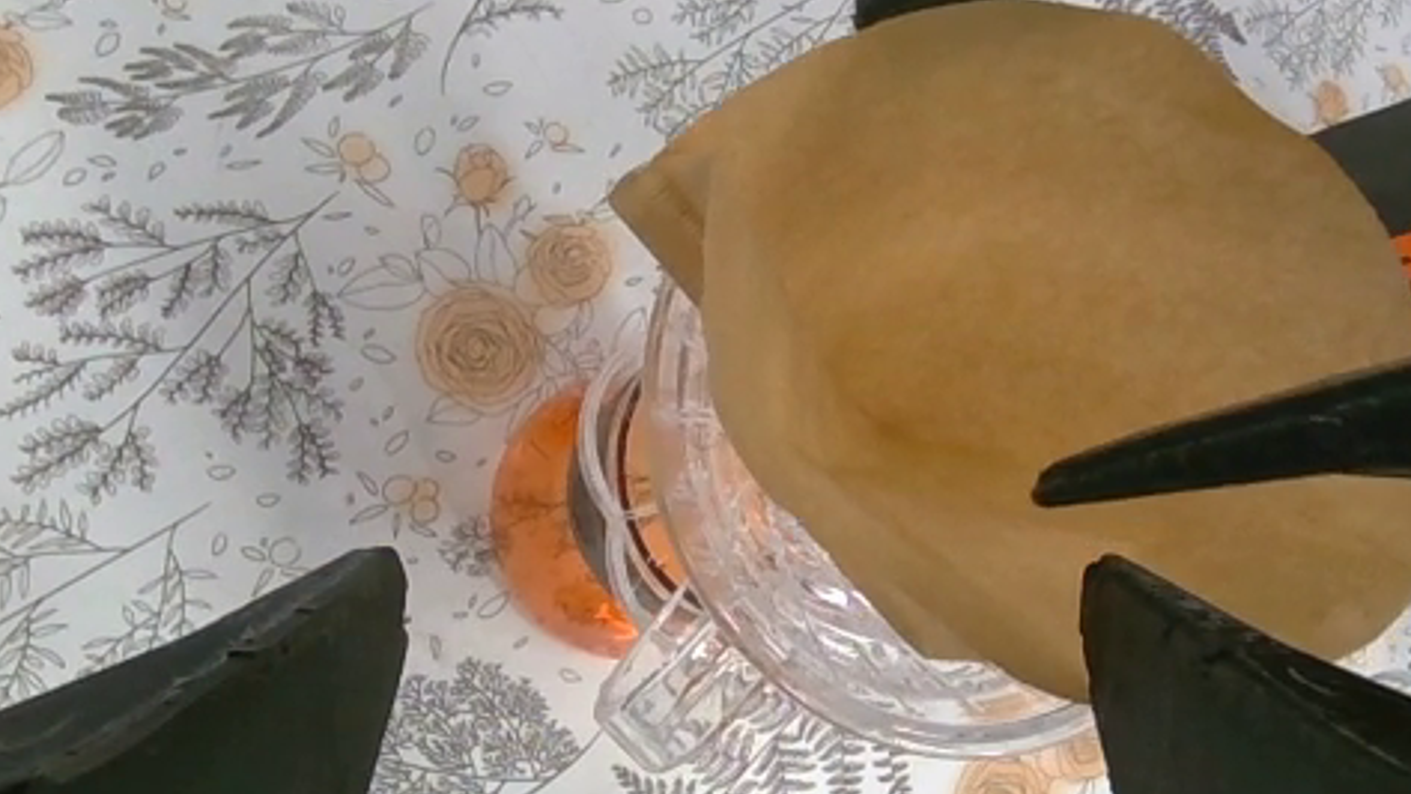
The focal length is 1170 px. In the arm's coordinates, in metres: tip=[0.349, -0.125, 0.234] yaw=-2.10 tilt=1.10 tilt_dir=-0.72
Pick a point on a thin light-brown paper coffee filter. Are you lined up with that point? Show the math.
Thin light-brown paper coffee filter: pixel (1006, 234)
Spot straight below the gripper: (492, 629)
Offset right in the image ≈ 0.033 m
Offset up in the image ≈ 0.047 m
Image right, in the arm's axes = (cos(yaw), sin(yaw)) = (cos(-2.10), sin(-2.10)) = (-0.505, -0.863)
Image up, in the arm's axes = (-sin(yaw), cos(yaw)) = (0.863, -0.505)
Move = offset right × image right + offset up × image up = 0.033 × (-0.505, -0.863) + 0.047 × (0.863, -0.505) = (0.024, -0.052) m
Goal = tip + move = (0.349, -0.125) + (0.024, -0.052) = (0.373, -0.177) m
Length of the move = √(0.024² + (-0.052)²) = 0.057 m
Lined up (within 0.02 m)? 0.057 ≥ 0.02, so no
